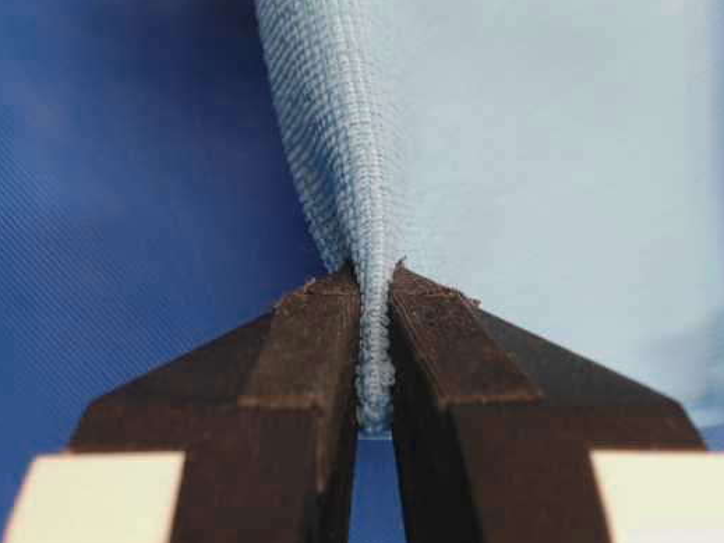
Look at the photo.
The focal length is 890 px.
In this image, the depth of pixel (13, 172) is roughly 0.232 m.
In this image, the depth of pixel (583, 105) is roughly 0.216 m.
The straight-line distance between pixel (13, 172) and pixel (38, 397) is 0.060 m.
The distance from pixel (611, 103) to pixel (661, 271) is 0.042 m.
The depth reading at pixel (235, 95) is 0.232 m.
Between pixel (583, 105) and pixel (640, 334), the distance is 0.057 m.
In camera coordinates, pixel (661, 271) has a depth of 0.217 m.
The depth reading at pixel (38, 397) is 0.228 m.
